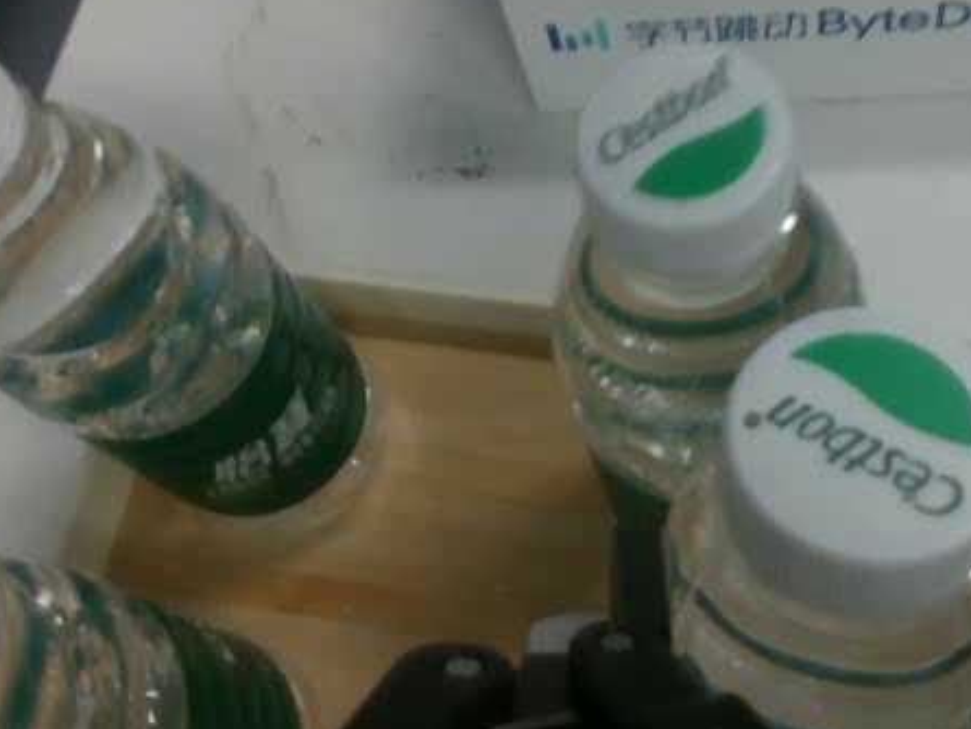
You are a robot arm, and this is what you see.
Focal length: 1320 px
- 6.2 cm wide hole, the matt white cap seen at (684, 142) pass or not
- yes
